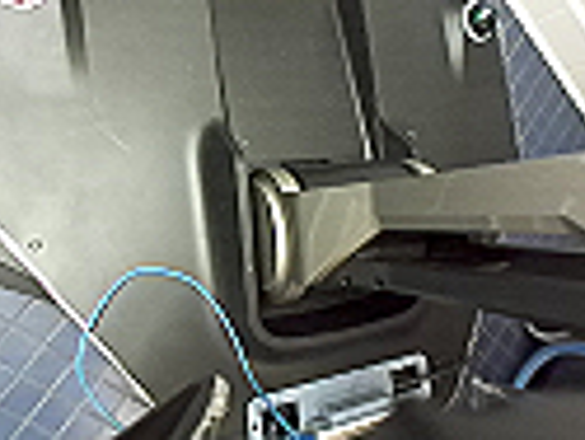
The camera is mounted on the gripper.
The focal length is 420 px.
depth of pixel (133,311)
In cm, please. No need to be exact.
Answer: 36
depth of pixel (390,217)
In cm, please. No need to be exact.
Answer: 25
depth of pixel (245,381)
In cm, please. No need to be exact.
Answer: 39
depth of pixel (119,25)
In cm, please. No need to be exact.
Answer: 38
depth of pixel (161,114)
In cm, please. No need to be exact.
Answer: 39
